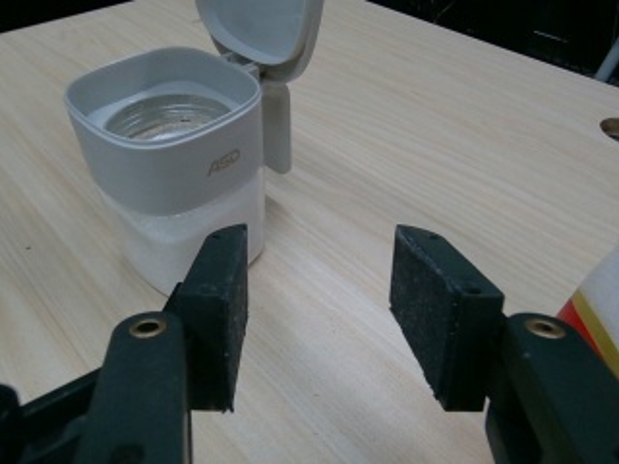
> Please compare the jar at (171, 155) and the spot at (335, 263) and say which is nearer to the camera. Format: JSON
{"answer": "jar at (171, 155)"}
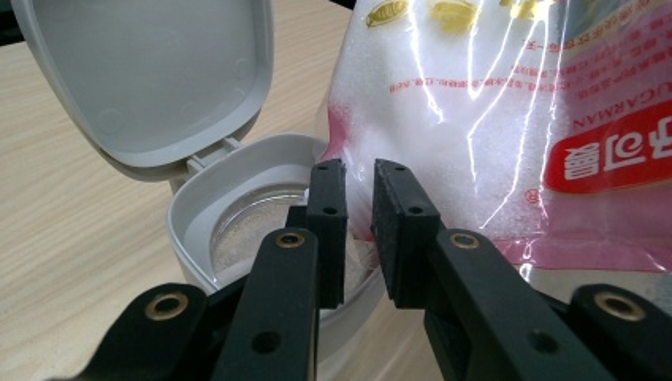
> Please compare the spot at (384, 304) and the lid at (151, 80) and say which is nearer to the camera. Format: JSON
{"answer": "lid at (151, 80)"}
